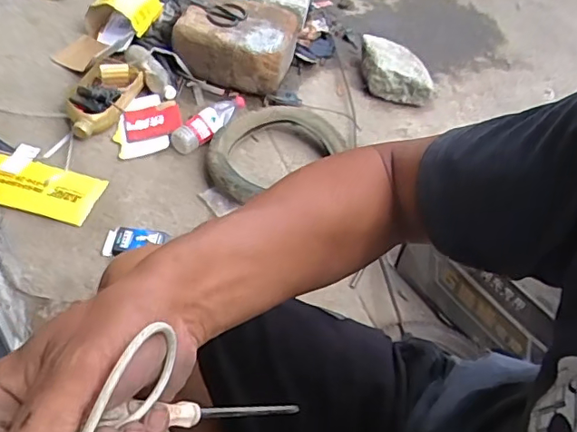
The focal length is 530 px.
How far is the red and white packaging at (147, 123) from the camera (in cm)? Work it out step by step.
Edge pixels: (117, 124), (182, 124)
True span: about 17.6 cm
Span in pixels = 182 - 117 = 65 px
Depth = focal length * true span / span in pixels = 530 * 17.6 / 65 = 143.5 cm
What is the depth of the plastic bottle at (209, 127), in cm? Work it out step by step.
Edge pixels: (174, 149), (241, 96)
True span: about 22.9 cm
Span in pixels = sqrt((241 - 174)^2 + (149 - 96)^2) = 85 px
Depth = focal length * true span / span in pixels = 530 * 22.9 / 85 = 142.8 cm
